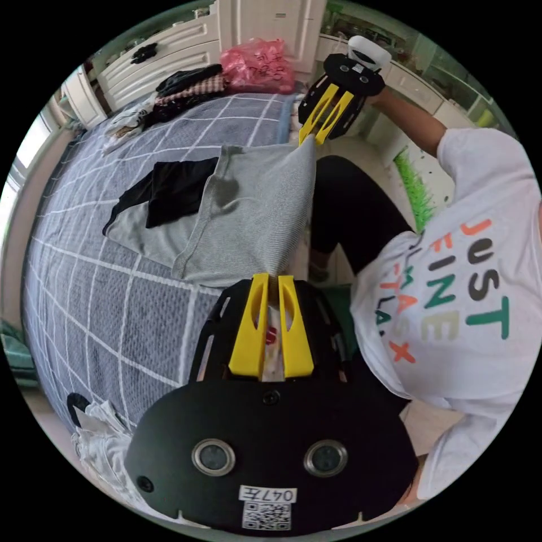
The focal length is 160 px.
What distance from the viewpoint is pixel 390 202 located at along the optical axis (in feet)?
1.05

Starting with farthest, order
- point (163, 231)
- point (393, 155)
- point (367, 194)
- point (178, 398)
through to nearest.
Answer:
1. point (393, 155)
2. point (367, 194)
3. point (163, 231)
4. point (178, 398)

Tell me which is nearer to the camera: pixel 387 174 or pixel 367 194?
pixel 367 194

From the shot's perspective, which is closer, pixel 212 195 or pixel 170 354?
pixel 170 354

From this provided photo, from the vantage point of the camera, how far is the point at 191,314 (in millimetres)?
246

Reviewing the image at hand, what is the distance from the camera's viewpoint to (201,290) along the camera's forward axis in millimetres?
255

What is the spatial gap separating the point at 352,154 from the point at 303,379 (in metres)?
1.63

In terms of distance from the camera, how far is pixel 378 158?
1056mm

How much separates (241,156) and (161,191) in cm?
20.5

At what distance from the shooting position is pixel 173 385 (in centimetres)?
21.5

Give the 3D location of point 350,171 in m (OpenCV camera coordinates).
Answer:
(0.194, -0.263, 0.321)

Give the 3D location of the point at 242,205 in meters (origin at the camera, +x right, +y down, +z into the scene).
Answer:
(-0.060, -0.137, 0.289)

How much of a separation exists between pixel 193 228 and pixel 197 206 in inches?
1.92

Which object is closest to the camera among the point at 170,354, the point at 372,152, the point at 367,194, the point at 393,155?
the point at 170,354

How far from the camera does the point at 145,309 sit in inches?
9.57

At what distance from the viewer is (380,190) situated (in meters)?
0.32

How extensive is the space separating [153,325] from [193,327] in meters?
0.09

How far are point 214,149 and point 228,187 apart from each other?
17.5 cm

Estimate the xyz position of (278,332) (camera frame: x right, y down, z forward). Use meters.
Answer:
(0.008, 0.095, 0.253)

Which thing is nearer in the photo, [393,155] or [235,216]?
[235,216]

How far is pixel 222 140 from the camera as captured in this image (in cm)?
34.3

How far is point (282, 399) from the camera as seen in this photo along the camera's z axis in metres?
0.05

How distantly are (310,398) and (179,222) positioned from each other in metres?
0.34
